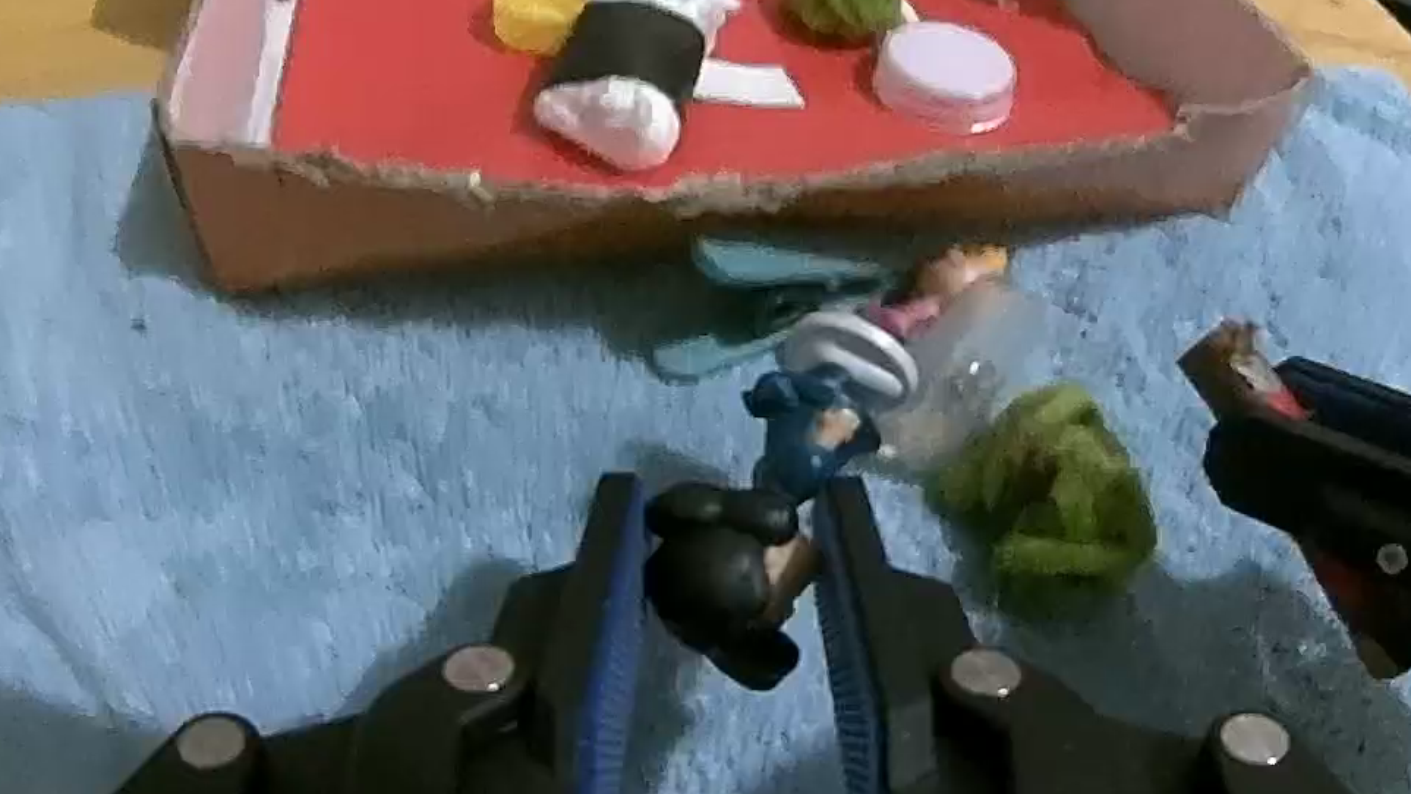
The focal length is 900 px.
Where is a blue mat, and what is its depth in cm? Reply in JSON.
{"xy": [71, 405], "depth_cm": 14.3}
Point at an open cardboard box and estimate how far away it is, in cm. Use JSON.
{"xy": [583, 227], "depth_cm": 16.0}
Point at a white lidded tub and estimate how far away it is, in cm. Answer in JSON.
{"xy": [945, 81], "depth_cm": 23.1}
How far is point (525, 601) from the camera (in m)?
0.093
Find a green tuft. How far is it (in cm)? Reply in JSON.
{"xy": [1049, 507], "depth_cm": 14.9}
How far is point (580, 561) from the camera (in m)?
0.097
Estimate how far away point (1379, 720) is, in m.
0.144
